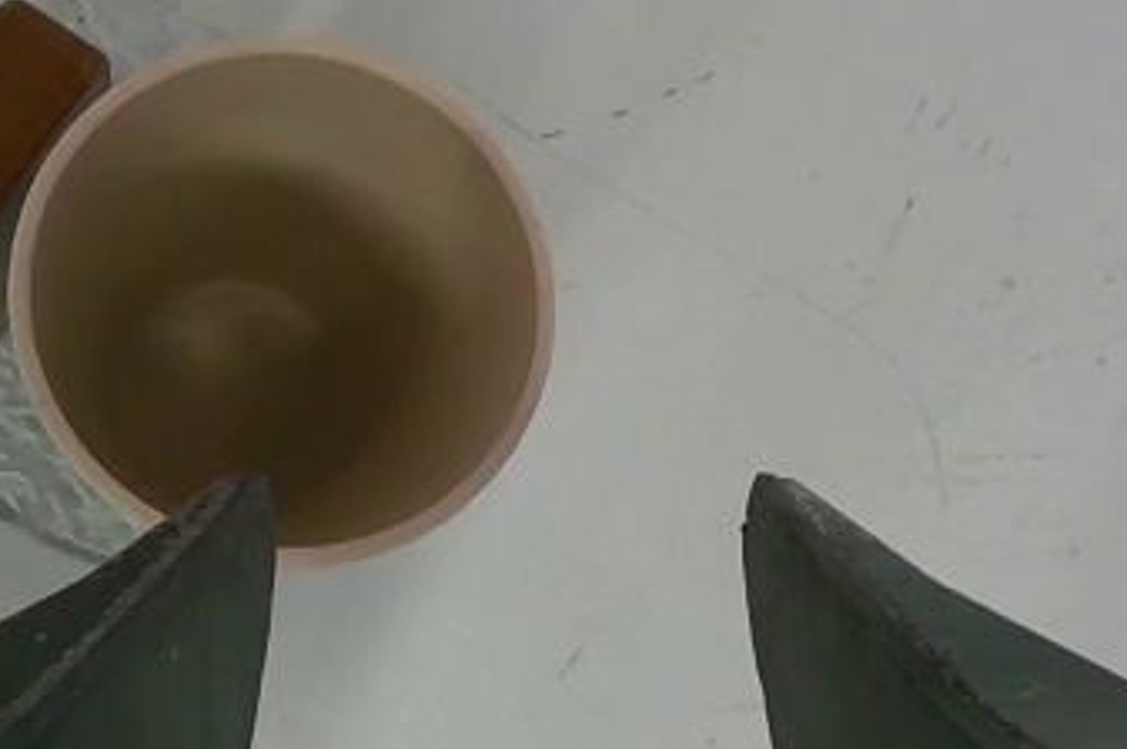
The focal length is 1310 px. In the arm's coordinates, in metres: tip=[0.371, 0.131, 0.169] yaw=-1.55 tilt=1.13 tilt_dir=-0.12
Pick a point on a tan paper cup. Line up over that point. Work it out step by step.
Tan paper cup: pixel (282, 272)
Spot straight below the gripper: (433, 532)
Error right in the picture ~ -0.014 m
Error up in the picture ~ 0.062 m
Picture right, in the arm's axes = (cos(yaw), sin(yaw)) = (cos(-1.55), sin(-1.55)) = (0.021, -1.000)
Picture up, in the arm's axes = (-sin(yaw), cos(yaw)) = (1.000, 0.021)
Move = error right * picture right + error up * picture up = -0.014 * (0.021, -1.000) + 0.062 * (1.000, 0.021) = (0.062, 0.015) m
Target = tip + move = (0.371, 0.131) + (0.062, 0.015) = (0.433, 0.146) m
Distance to move = sqrt(0.062**2 + 0.015**2) = 0.064 m
Lined up before moving (within 0.02 m)? 0.064 >= 0.02, so no
